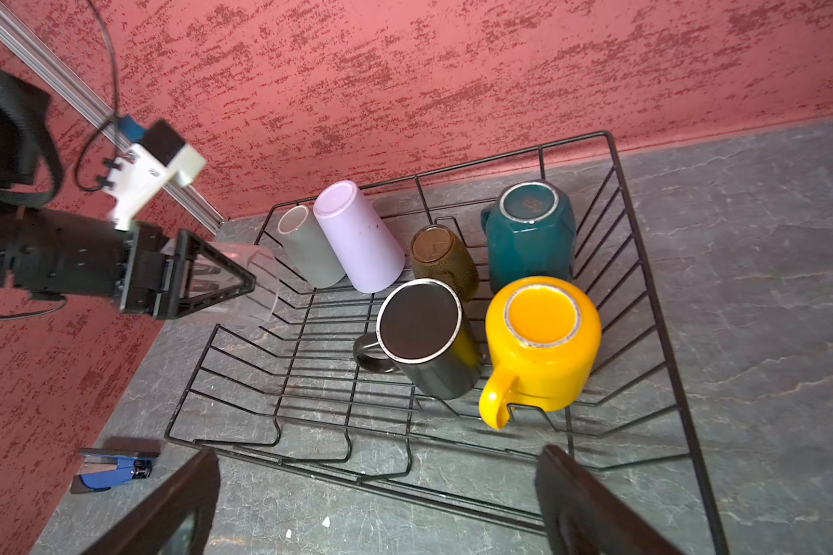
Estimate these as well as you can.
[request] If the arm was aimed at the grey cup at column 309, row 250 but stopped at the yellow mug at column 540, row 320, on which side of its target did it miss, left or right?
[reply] right
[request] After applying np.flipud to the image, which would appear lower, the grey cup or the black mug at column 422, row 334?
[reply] the grey cup
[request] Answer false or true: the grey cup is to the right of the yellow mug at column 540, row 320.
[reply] false
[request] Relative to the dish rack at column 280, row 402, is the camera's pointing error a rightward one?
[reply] yes
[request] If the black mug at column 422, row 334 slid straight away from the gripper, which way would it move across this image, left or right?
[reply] right
